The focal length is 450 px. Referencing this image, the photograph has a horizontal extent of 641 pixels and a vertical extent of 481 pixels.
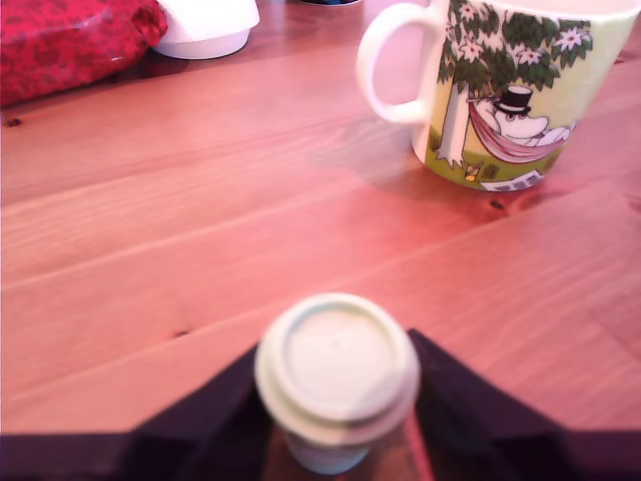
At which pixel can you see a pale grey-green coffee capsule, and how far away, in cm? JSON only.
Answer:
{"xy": [337, 377], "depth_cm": 9.7}

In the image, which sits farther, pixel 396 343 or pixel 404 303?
pixel 404 303

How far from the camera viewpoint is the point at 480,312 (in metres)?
0.162

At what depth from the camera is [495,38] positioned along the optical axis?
163 millimetres

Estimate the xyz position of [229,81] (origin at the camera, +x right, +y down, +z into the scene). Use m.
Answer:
(-0.057, -0.099, 0.274)

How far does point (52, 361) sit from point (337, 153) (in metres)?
0.149

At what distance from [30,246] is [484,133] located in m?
0.186

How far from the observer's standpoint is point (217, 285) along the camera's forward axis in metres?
0.165

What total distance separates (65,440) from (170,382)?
0.086 meters

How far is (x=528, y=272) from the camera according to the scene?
177 millimetres

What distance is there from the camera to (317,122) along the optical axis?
0.808ft

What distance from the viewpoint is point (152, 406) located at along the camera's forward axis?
133 mm

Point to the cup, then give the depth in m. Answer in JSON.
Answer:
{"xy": [501, 90], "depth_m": 0.174}

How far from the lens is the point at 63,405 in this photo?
13.2cm

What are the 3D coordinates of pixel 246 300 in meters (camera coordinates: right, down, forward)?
(-0.027, 0.020, 0.161)

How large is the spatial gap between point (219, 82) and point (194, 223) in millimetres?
124

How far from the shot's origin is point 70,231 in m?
0.180

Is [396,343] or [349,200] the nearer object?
[396,343]

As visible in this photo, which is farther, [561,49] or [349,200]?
[349,200]
